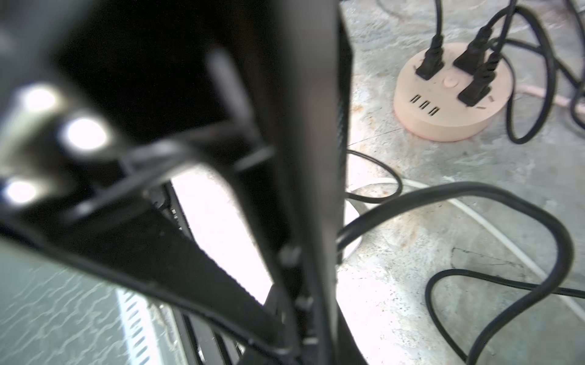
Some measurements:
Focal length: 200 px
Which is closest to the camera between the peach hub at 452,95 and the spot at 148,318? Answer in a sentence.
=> That's the peach hub at 452,95.
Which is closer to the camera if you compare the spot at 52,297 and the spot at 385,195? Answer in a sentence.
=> It looks like the spot at 385,195 is nearer.
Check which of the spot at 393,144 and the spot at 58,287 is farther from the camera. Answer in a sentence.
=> That would be the spot at 58,287.
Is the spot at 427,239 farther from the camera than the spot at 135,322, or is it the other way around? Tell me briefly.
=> The spot at 135,322, I'd say.
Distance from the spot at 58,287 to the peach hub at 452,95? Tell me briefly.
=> 584 millimeters or so.
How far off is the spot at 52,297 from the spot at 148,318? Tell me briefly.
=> Approximately 189 millimeters.
